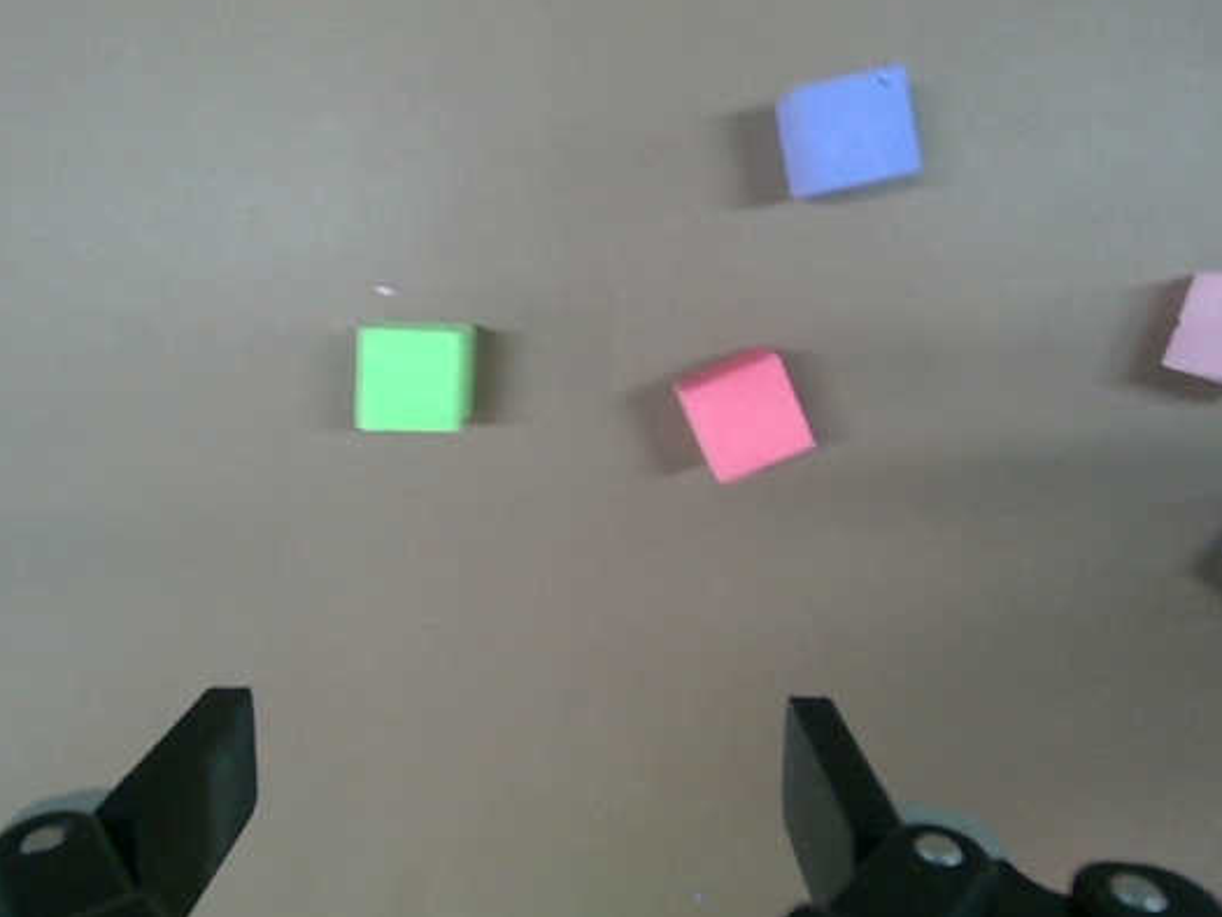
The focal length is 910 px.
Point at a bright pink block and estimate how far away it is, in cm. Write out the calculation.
Pixel: (748, 424)
Edges: (723, 362), (768, 467)
Size in the image = √((768 − 723)² + (467 − 362)²) = 114 px
Real size ≈ 6.8 cm
Distance from the camera = focal length × real size / size in the image = 910 × 6.8 / 114 = 54.3 cm
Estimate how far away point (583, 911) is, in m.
0.649
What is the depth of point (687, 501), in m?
0.601
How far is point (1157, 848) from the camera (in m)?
0.632
